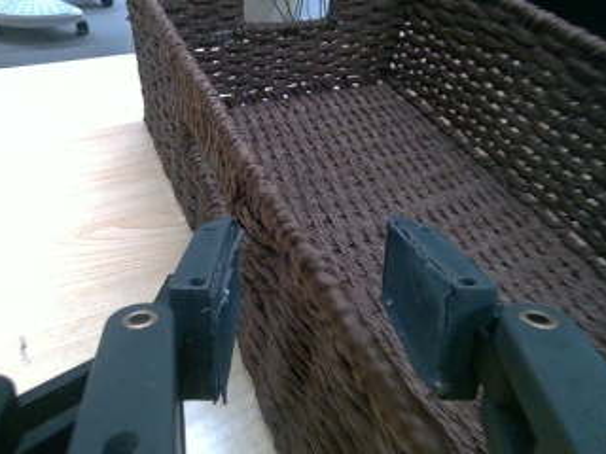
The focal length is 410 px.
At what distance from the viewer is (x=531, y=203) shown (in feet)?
1.03

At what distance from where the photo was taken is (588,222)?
28.6 centimetres

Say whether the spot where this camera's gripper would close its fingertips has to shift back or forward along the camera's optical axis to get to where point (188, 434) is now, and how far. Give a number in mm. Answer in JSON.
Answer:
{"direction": "forward", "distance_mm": 67}

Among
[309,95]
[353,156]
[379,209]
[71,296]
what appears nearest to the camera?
[71,296]

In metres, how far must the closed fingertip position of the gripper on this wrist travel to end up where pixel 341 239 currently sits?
0.16

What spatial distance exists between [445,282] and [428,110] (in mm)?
336

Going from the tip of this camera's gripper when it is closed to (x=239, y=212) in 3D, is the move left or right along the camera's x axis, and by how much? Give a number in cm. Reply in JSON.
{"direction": "left", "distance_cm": 2.4}

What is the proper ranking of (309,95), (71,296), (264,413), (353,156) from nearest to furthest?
(264,413) → (71,296) → (353,156) → (309,95)

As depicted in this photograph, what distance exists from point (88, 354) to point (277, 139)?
0.699ft

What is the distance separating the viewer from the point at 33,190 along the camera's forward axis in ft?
0.87

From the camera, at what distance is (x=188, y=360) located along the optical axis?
0.07 metres

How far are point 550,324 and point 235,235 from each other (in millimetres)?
67

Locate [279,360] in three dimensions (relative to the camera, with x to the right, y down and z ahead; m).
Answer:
(-0.009, 0.049, 0.151)

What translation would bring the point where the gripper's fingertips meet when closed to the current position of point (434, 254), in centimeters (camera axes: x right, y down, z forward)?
(2.7, -0.2, -2.7)

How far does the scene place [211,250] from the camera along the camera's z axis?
0.280ft

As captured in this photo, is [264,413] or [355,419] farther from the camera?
[264,413]

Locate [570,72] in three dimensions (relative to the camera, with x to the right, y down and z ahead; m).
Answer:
(0.174, -0.101, 0.282)

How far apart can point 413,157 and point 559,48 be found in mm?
116

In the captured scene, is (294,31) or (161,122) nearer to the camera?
(161,122)

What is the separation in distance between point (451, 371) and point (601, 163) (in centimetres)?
26.2

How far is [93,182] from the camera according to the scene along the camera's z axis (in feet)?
0.92

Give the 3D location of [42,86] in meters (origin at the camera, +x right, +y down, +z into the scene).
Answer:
(-0.238, -0.129, 0.355)

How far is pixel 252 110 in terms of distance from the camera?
1.172 ft

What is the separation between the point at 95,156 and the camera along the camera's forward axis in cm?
30.2

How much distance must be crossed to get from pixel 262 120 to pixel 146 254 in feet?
0.53

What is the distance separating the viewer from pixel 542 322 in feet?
0.23

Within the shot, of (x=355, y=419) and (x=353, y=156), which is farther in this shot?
(x=353, y=156)
